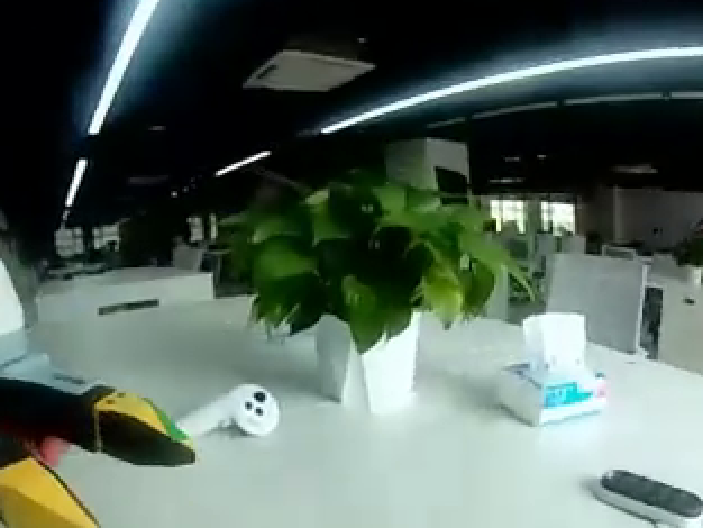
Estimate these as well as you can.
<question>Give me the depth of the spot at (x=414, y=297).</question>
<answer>From the viewpoint of this photo, the spot at (x=414, y=297) is 56.5 centimeters away.</answer>
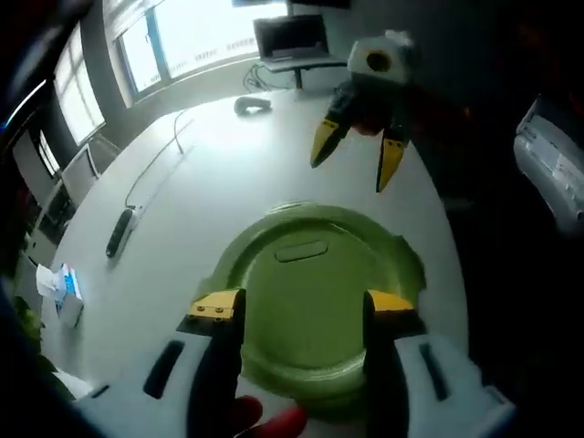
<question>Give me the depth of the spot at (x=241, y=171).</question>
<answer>From the viewpoint of this photo, the spot at (x=241, y=171) is 36.1 centimeters away.</answer>
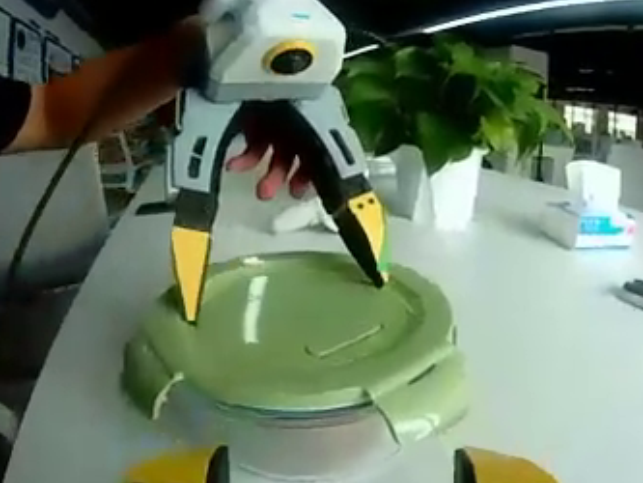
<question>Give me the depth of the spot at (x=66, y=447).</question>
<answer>From the viewpoint of this photo, the spot at (x=66, y=447) is 19.2 centimeters away.</answer>
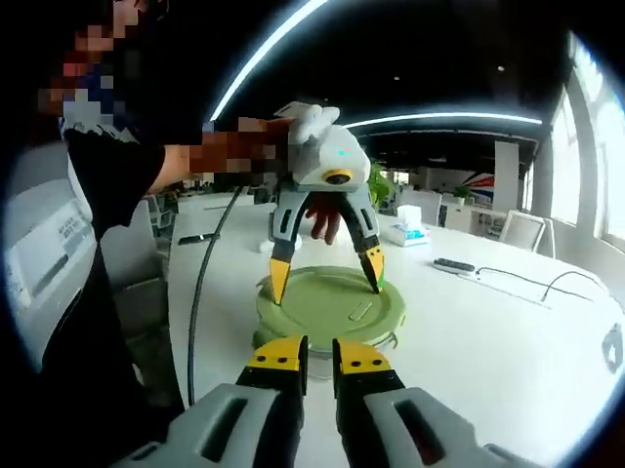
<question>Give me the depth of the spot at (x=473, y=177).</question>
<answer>From the viewpoint of this photo, the spot at (x=473, y=177) is 428.8 centimeters away.</answer>
